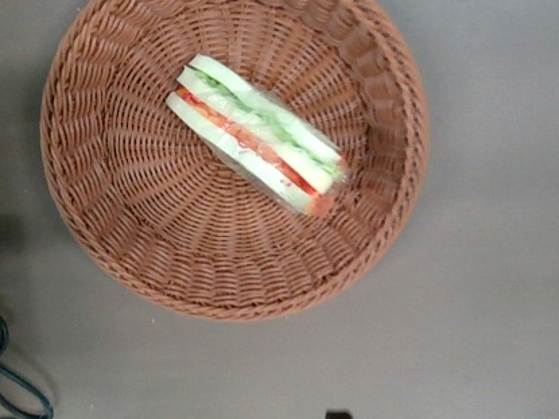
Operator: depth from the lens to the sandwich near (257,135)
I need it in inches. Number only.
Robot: 13.9
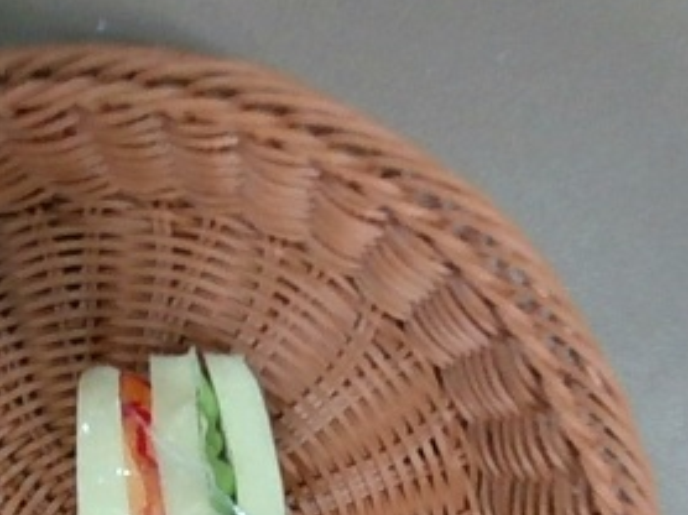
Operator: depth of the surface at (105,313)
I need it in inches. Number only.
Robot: 10.7
